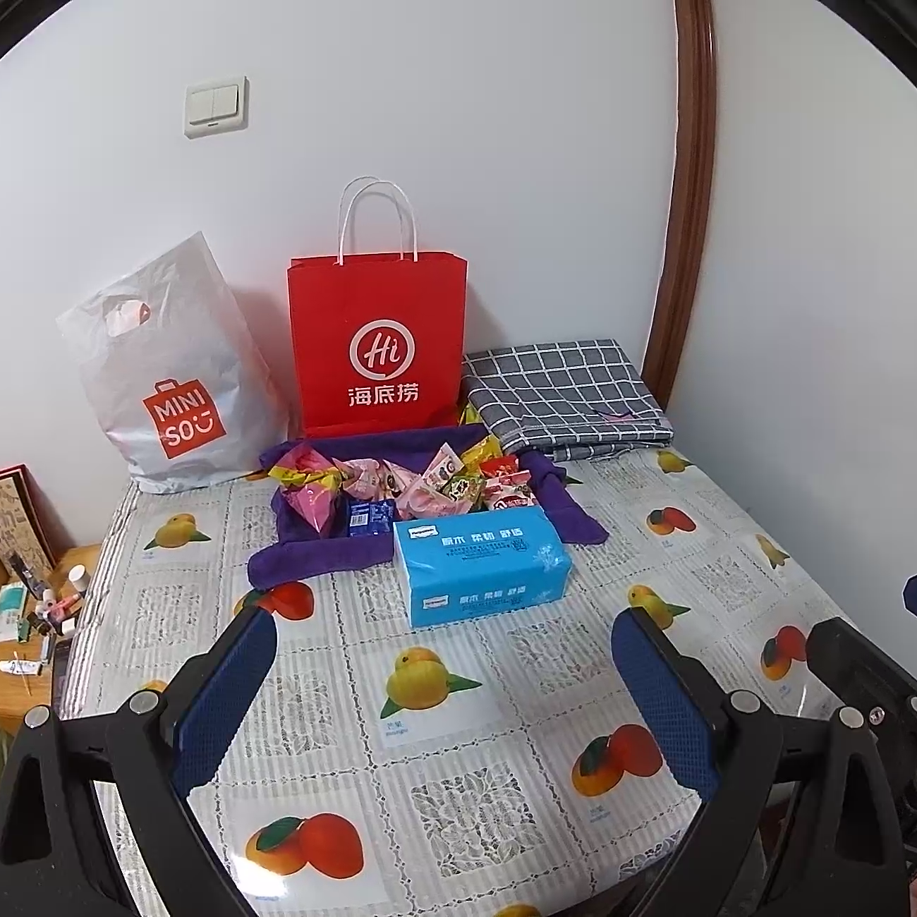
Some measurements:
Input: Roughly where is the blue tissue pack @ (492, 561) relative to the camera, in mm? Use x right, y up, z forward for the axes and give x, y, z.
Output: (44, -64, 381)
